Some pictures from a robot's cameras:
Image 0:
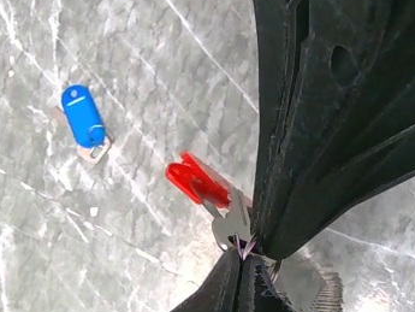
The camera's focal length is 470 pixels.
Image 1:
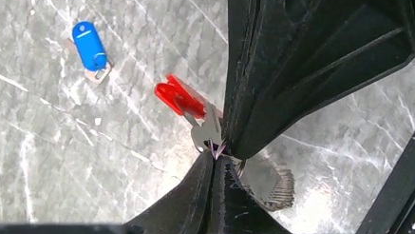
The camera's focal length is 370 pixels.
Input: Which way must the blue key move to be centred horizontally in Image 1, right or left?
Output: right
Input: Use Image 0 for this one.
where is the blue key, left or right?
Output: left
